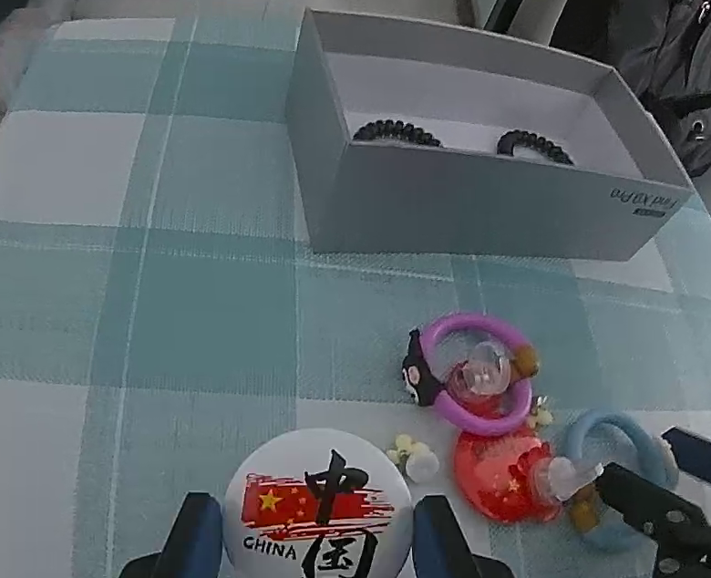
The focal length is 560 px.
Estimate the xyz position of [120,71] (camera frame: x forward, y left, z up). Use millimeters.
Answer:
(275, 125, 124)

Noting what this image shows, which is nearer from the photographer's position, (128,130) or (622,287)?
(128,130)

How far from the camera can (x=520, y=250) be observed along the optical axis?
264 mm

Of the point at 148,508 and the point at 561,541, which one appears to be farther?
the point at 561,541

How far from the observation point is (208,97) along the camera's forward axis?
277 mm

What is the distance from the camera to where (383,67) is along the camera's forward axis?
0.272 metres

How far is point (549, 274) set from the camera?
10.54 inches

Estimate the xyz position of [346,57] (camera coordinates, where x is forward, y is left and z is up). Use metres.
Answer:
(0.262, 0.003, 0.115)

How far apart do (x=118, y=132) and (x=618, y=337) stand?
10.36 inches

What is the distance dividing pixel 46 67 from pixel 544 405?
309 millimetres

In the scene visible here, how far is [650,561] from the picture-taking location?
0.197 metres

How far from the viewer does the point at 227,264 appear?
0.731 ft

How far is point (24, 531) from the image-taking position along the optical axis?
0.145m

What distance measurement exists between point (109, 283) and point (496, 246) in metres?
0.170

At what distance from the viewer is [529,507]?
0.625 feet

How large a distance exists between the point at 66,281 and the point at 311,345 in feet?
0.327

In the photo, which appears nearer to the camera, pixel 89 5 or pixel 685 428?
pixel 685 428

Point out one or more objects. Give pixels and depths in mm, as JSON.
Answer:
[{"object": "grey open box", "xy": [479, 163], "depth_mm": 205}, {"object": "teal checked table", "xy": [151, 300], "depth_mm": 205}, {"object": "white round China badge", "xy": [315, 521], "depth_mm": 112}]
